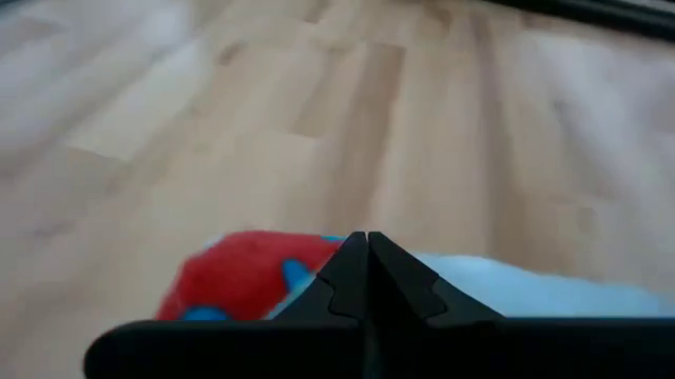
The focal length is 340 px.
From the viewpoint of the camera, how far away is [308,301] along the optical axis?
0.206ft

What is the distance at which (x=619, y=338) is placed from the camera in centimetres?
3.5

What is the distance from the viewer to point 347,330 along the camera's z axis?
0.034m

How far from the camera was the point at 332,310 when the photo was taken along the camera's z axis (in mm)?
60

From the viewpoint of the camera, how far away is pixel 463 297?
6.5 centimetres

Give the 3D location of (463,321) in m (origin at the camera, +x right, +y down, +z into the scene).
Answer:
(0.021, 0.022, 0.057)

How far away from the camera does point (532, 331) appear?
3.5 cm

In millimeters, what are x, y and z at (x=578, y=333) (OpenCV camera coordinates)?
(25, 15, 35)

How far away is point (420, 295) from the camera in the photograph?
0.216 feet

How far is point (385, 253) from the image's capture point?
0.087 metres

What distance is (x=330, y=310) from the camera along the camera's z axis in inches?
2.36
